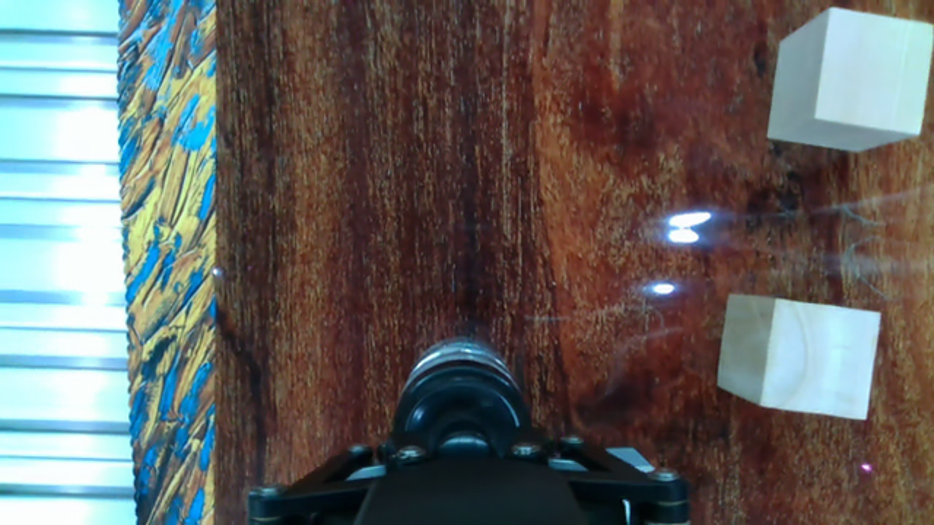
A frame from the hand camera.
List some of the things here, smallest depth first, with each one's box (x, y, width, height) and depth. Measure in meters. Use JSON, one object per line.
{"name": "white wooden cube", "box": [768, 7, 166, 145], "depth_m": 0.348}
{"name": "white wooden cube", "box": [718, 295, 162, 125], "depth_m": 0.349}

